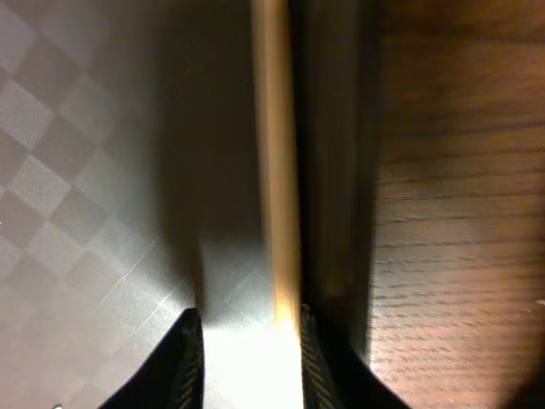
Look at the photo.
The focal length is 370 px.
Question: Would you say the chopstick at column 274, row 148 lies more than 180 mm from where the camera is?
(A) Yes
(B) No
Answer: (B) No

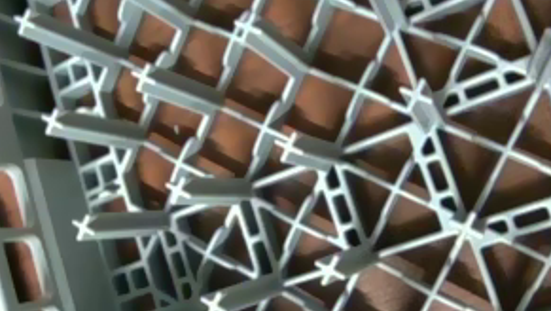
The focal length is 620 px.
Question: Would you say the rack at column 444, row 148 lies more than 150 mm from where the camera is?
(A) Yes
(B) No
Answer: (A) Yes

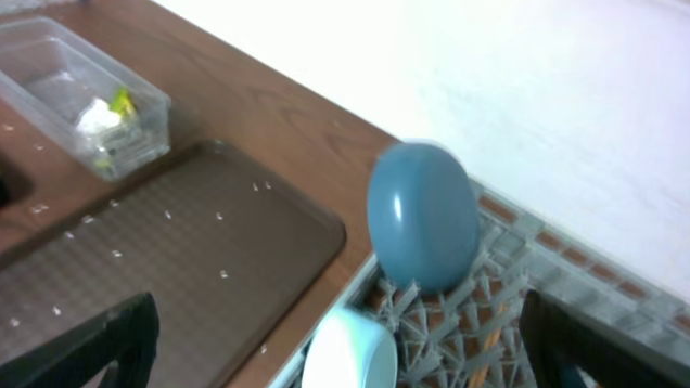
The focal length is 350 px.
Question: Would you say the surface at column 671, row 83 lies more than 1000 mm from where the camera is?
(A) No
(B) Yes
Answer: (A) No

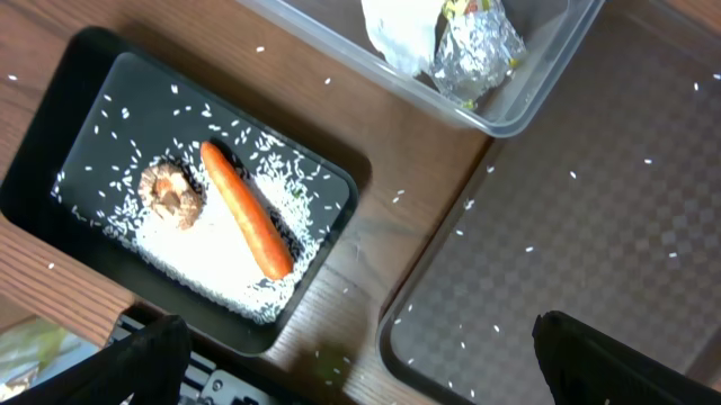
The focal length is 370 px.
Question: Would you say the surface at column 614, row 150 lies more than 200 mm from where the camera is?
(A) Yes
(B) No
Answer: (A) Yes

